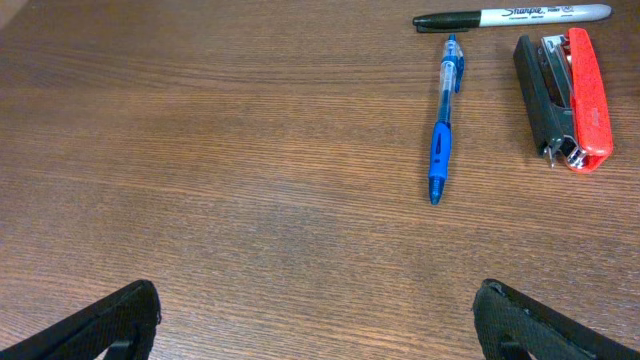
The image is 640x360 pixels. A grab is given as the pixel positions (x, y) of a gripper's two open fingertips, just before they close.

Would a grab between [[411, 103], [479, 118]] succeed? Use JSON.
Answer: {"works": true}

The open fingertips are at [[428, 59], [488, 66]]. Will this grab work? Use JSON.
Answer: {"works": false, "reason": "slips"}

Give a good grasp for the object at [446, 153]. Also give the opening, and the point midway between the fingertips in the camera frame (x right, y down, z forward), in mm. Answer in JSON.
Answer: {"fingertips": [[421, 109], [467, 114]], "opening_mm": 31, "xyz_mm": [85, -48, 224]}

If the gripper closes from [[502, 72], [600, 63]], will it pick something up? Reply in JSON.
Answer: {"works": true}

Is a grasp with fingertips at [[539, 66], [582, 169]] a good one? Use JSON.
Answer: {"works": false, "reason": "finger_hits_object"}

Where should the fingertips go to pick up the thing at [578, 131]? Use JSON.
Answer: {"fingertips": [[506, 101], [612, 99]]}

